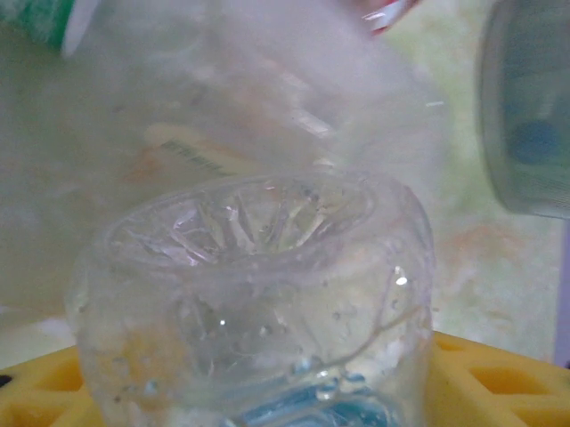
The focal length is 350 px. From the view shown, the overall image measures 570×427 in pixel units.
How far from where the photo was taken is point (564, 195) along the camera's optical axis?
0.908 feet

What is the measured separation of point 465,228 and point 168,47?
0.254 metres

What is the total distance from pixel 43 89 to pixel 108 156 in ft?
0.083

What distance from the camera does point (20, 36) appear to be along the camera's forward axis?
99 mm

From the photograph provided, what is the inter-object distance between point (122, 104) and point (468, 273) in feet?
0.921

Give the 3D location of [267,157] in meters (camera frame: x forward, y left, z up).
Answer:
(0.155, 0.008, 0.024)

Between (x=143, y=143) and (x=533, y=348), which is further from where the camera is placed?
(x=533, y=348)

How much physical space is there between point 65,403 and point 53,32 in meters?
0.079

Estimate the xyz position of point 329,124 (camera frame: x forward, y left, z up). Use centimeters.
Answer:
(17.9, -2.2, 4.5)

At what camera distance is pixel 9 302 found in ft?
0.324

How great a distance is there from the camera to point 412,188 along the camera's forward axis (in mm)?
230

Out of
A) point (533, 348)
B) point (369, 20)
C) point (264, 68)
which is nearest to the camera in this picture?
point (369, 20)

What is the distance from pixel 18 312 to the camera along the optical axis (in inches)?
3.95

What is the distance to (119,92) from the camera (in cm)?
11.6

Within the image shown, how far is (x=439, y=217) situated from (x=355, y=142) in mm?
104

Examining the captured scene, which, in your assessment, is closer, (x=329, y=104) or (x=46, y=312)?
(x=46, y=312)

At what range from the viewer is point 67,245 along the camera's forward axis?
0.108 m

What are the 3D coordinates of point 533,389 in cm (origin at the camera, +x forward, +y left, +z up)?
(6.9, -4.9, -3.5)

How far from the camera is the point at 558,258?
46.3 cm

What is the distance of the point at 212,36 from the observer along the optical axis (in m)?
0.136

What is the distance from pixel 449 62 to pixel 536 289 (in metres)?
0.304

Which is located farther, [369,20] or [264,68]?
[264,68]

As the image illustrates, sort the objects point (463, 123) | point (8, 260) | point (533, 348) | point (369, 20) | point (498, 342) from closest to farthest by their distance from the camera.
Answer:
point (8, 260) → point (369, 20) → point (463, 123) → point (498, 342) → point (533, 348)
